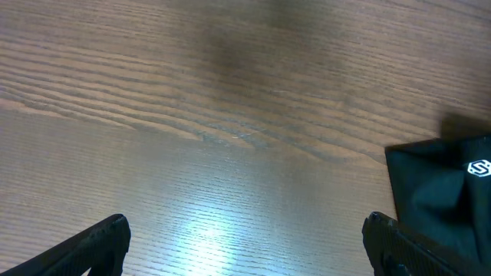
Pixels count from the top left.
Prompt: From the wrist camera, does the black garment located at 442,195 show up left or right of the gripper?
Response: It's right for the black garment located at 442,195.

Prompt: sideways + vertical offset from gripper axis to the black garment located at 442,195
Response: Shift 196 mm right and 88 mm down.

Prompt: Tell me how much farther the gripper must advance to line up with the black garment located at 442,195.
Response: About 127 mm, forward only.

